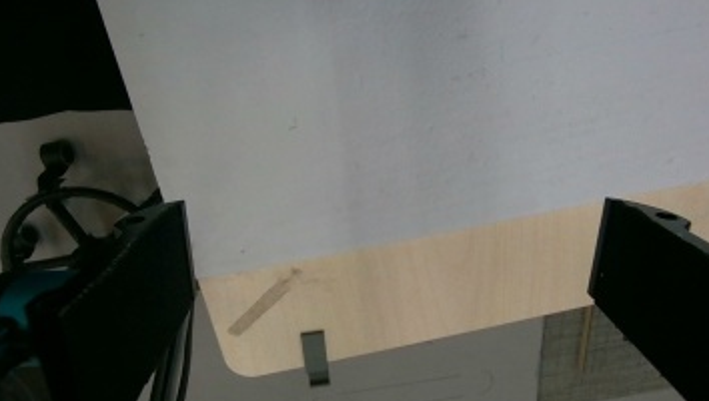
viewer distance to the point at <179, 165>	30 centimeters
the point at <209, 327> camera distance	118 centimeters
the point at <57, 153> camera range	89 centimeters
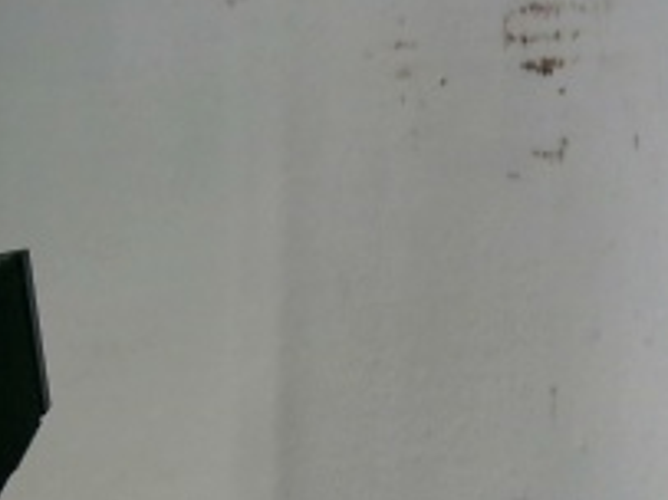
viewer distance to the stained white sheet at <347, 245>	27 centimeters
the point at <291, 222> camera distance	27 centimeters
the point at <241, 376> camera range	27 centimeters
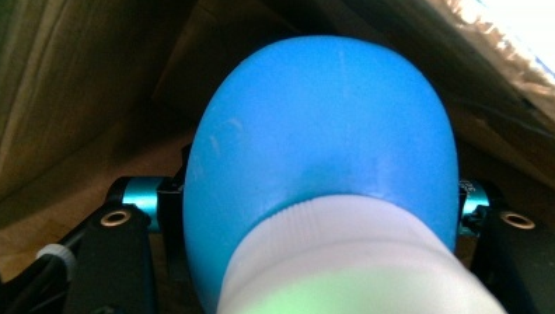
viewer distance to the point at <338, 296>	5 centimeters
the point at <208, 39> camera distance	19 centimeters
the point at <177, 35> camera range	18 centimeters
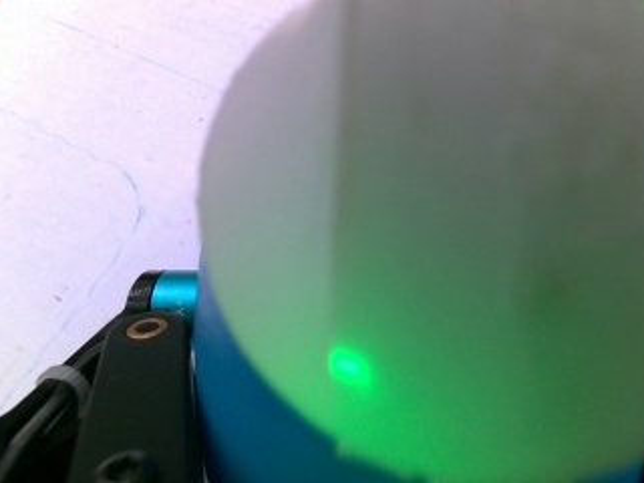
viewer distance to the point at <162, 159>	26 centimeters
the point at <79, 278> camera distance	24 centimeters
the point at <15, 214> camera range	25 centimeters
